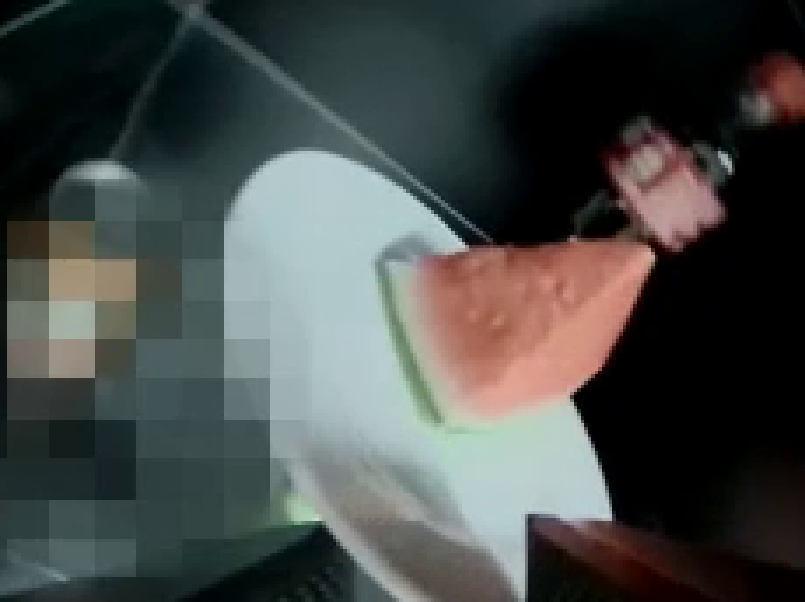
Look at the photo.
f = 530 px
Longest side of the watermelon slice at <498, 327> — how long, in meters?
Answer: 0.063
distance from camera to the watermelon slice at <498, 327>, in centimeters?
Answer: 13.5
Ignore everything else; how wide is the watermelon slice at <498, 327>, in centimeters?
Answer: 4.2
